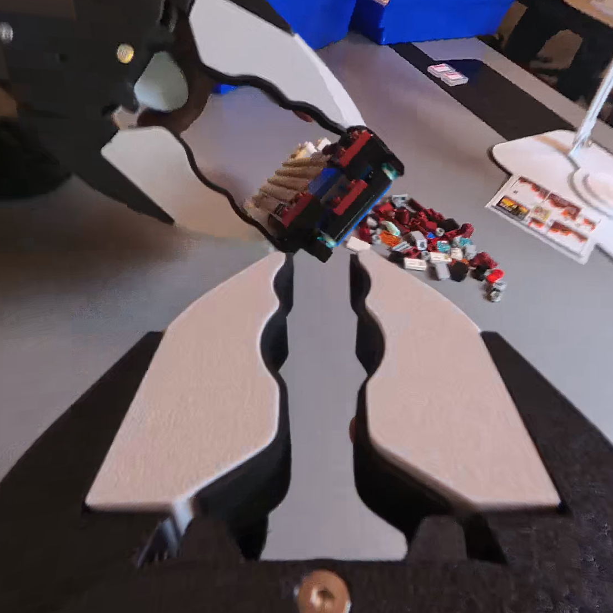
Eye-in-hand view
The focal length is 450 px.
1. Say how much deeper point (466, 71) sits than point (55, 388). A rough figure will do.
37 centimeters
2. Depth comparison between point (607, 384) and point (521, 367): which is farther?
point (607, 384)
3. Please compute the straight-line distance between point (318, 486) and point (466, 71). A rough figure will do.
60 centimeters
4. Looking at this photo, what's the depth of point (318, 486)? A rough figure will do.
23 centimeters
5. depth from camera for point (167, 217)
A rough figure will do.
20 centimeters
